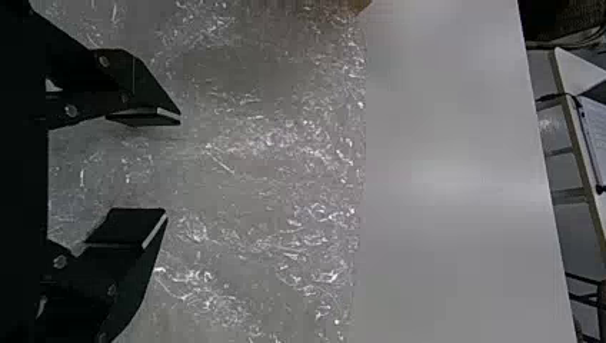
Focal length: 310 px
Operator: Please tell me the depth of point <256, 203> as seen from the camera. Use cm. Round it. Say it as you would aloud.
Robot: Eighteen centimetres.
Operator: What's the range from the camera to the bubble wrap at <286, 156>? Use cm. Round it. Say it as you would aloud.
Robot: Twenty centimetres.
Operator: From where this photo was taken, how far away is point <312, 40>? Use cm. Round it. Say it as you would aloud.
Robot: Twenty-two centimetres.
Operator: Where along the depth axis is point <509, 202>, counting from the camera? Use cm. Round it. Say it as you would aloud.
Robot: Thirty-three centimetres.
